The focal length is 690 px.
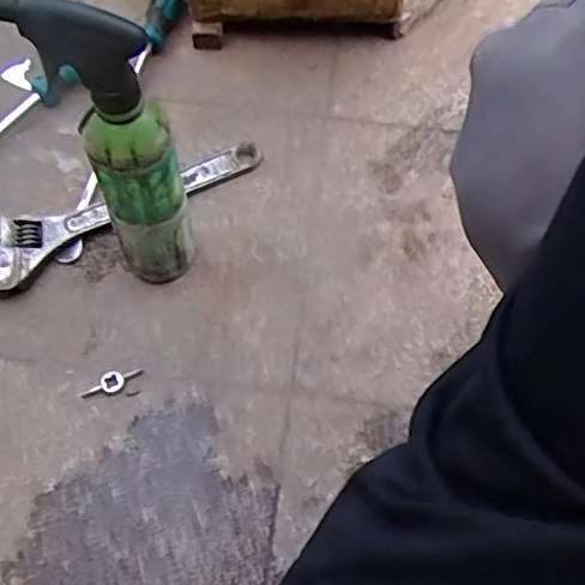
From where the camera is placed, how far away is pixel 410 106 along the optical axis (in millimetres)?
722

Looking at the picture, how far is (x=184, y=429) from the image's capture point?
1.808 feet

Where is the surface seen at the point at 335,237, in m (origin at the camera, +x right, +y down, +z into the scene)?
(0.039, -0.050, 0.632)

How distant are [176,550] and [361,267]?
27.9cm

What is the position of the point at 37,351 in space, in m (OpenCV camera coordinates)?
(-0.212, 0.049, 0.574)

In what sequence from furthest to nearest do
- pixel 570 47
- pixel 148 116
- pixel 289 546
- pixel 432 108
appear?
pixel 432 108 > pixel 289 546 > pixel 148 116 > pixel 570 47

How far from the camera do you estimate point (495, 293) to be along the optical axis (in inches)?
24.75

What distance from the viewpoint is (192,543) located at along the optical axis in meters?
0.51

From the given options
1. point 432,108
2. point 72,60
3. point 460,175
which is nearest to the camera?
point 460,175

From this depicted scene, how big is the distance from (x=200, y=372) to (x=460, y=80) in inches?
16.69

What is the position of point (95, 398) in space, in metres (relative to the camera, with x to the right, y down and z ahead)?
(-0.158, 0.085, 0.556)

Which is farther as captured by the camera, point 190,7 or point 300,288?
point 190,7

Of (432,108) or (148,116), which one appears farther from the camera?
(432,108)

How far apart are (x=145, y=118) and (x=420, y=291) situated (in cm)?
29.1

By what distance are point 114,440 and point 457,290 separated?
0.32 m

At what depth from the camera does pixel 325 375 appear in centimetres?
57.2

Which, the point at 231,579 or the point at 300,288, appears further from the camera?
the point at 300,288

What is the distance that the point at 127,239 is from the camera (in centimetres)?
55.4

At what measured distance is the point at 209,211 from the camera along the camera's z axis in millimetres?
643

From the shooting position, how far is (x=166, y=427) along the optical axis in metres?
0.55

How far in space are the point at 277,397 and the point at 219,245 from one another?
0.500ft

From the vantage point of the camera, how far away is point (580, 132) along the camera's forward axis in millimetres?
234

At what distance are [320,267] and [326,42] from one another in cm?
28.7
